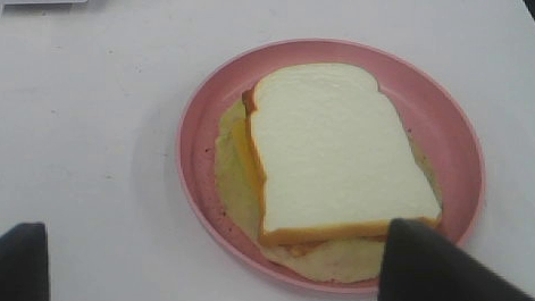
Which is nearer the gripper, the pink plate located at (205, 149) or the sandwich located at (328, 153)?
The sandwich.
